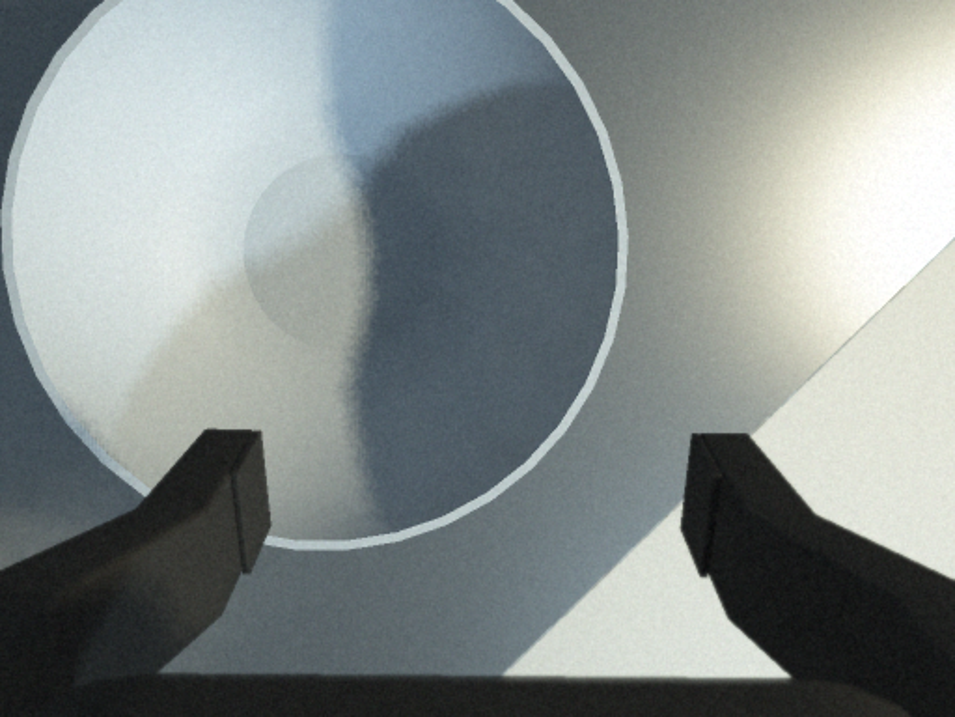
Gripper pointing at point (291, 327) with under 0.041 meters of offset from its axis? No
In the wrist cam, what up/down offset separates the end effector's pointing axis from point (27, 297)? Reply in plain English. 0.002 meters up relative to the gripper axis.
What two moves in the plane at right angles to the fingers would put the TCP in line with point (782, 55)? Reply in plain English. The move is 0.119 meters to the right and 0.068 meters up.
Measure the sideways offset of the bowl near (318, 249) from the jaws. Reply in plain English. Close to 0.061 meters to the left.
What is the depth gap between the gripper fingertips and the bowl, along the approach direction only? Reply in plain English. Estimated 0.171 meters.
